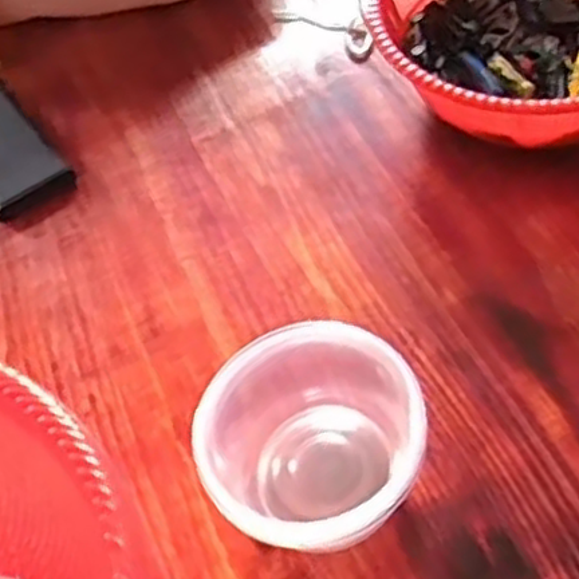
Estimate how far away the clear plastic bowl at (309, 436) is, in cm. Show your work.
Edge pixels: (190, 436), (427, 436)
True span: about 12.5 cm
Apparent span = 427 - 190 = 237 px
Focal length: about 890 px
Depth = focal length * true span / apparent span = 890 * 12.5 / 237 = 46.9 cm
